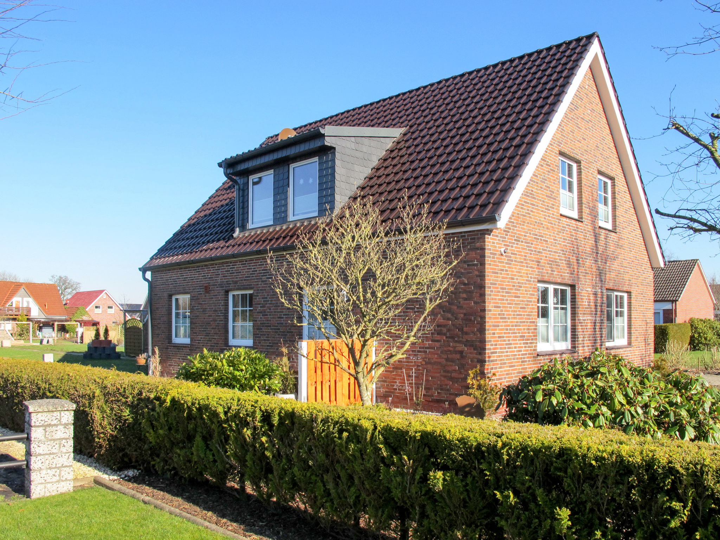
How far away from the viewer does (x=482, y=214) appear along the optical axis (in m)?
9.27

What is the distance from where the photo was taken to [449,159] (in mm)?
11352

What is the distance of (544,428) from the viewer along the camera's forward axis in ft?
15.1

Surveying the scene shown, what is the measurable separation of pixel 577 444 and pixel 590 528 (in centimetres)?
54

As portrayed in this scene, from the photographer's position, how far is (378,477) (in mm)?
4730

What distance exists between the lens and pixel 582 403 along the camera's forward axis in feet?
21.1

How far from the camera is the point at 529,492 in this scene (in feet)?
13.0

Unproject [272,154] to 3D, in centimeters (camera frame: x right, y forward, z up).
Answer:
(-208, 1342, 274)

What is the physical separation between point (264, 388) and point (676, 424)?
20.9 ft

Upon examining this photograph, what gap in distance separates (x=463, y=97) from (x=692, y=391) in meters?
8.92

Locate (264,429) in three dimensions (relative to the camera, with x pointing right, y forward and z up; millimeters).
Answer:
(-956, 5637, -1595)

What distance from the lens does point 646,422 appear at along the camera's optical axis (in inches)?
243

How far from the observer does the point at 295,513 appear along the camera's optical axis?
18.3ft

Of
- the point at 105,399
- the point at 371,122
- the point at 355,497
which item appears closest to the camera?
the point at 355,497

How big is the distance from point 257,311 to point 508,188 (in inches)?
258

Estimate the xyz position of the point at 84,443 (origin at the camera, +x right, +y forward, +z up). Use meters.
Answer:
(-3.81, 7.80, -2.40)

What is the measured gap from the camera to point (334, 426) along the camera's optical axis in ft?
16.6

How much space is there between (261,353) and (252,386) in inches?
71.1

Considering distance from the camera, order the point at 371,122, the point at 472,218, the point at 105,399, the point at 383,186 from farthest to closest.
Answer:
the point at 371,122
the point at 383,186
the point at 472,218
the point at 105,399

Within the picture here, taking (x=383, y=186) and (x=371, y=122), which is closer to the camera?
(x=383, y=186)

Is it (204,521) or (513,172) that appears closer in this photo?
(204,521)

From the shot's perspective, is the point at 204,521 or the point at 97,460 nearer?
the point at 204,521

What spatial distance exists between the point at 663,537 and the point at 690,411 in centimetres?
344
